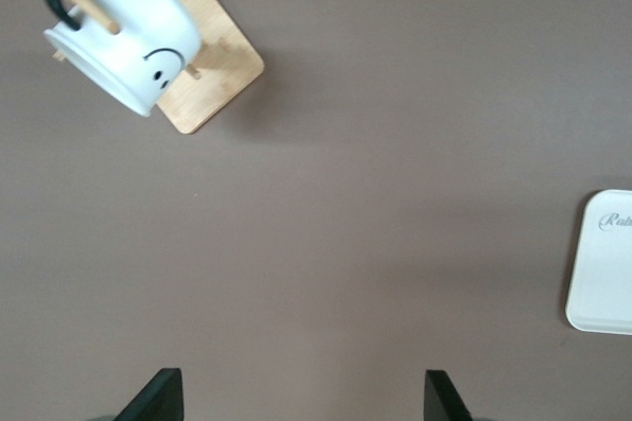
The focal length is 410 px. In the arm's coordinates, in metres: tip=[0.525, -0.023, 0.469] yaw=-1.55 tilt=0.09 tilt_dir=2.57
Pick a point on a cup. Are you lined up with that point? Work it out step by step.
Cup: pixel (134, 63)
Going straight down, the gripper lands at: (338, 227)
Offset right in the image ≈ -0.152 m
Offset up in the image ≈ 0.174 m
Image right, in the arm's axes = (cos(yaw), sin(yaw)) = (cos(-1.55), sin(-1.55)) = (0.021, -1.000)
Image up, in the arm's axes = (-sin(yaw), cos(yaw)) = (1.000, 0.021)
Move = offset right × image right + offset up × image up = -0.152 × (0.021, -1.000) + 0.174 × (1.000, 0.021) = (0.171, 0.156) m
Target = tip + move = (0.525, -0.023) + (0.171, 0.156) = (0.696, 0.133) m
Length of the move = √(0.171² + 0.156²) = 0.231 m
Lined up (within 0.02 m)? 0.231 ≥ 0.02, so no
